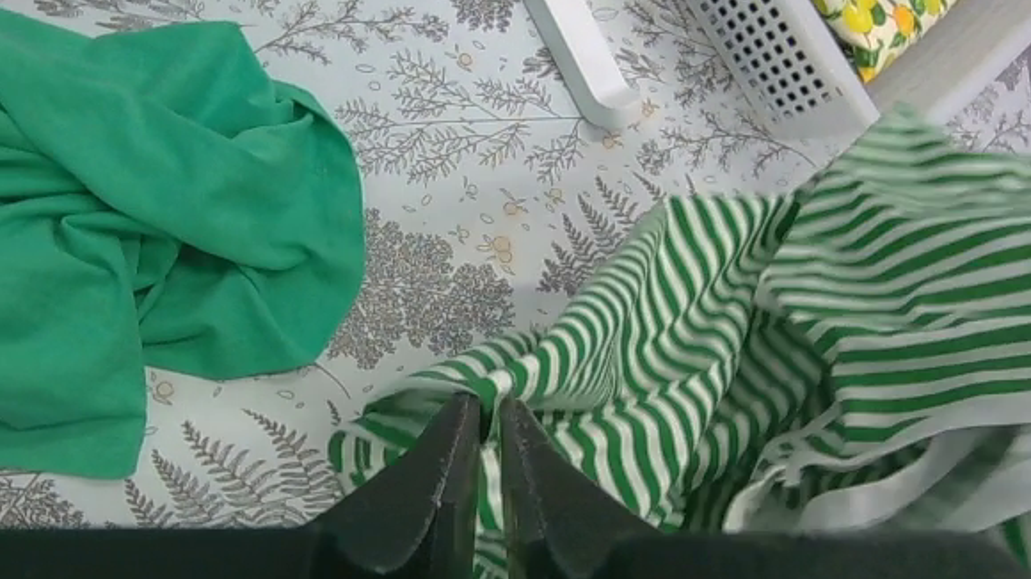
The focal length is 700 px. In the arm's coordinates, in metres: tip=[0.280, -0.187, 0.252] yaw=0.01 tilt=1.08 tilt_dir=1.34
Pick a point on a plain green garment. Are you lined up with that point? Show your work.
Plain green garment: pixel (150, 203)
Going straight down, the gripper lands at: (306, 425)
Offset right in the picture ≈ -0.080 m
Offset up in the picture ≈ 0.097 m
Picture right, in the arm's axes = (cos(yaw), sin(yaw)) = (cos(0.01), sin(0.01)) = (1.000, 0.010)
Picture up, in the arm's axes = (-sin(yaw), cos(yaw)) = (-0.010, 1.000)
Move = offset right × picture right + offset up × picture up = -0.080 × (1.000, 0.010) + 0.097 × (-0.010, 1.000) = (-0.081, 0.096) m
Goal = tip + move = (0.280, -0.187) + (-0.081, 0.096) = (0.199, -0.091) m
Distance to move = √((-0.081)² + 0.096²) = 0.126 m
Lined up (within 0.02 m)? 0.126 ≥ 0.02, so no
